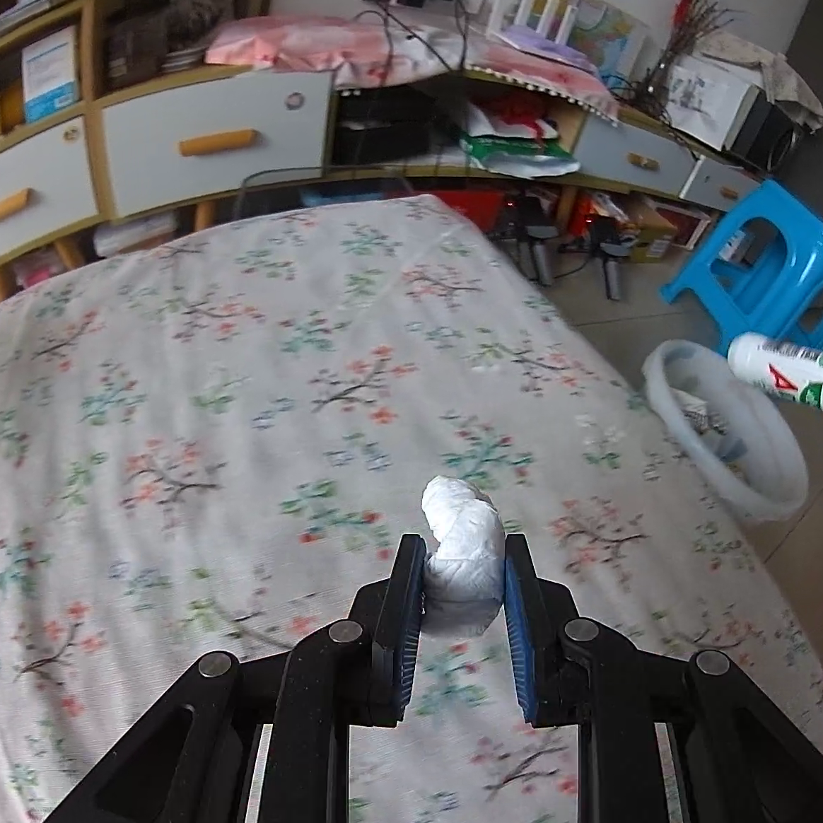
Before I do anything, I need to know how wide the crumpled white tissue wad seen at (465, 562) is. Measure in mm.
approx. 20 millimeters
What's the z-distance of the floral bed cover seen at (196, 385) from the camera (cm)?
approx. 20.0 centimeters
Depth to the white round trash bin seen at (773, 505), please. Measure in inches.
approx. 9.9 inches
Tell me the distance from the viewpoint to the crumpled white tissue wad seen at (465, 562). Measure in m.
approx. 0.107 meters
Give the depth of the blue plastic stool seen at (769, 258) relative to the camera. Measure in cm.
approx. 92.2 centimeters
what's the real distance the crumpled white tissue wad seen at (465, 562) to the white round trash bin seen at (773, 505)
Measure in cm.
approx. 26.5 centimeters
